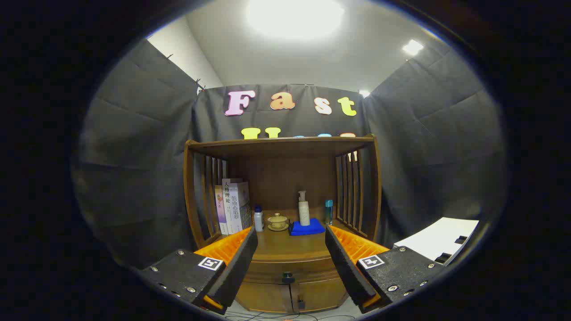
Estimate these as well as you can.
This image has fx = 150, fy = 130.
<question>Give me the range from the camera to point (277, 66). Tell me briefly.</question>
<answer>The depth of point (277, 66) is 74.7 inches.</answer>
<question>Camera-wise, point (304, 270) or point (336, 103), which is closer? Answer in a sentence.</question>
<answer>Of point (304, 270) and point (336, 103), the camera is closer to point (304, 270).</answer>
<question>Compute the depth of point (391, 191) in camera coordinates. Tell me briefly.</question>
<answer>By my estimate, point (391, 191) is 39.6 inches from the camera.</answer>
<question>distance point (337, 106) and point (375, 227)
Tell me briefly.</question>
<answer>The distance of point (337, 106) from point (375, 227) is about 54.9 inches.</answer>
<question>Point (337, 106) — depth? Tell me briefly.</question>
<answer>Point (337, 106) is at a depth of 53.5 inches.</answer>
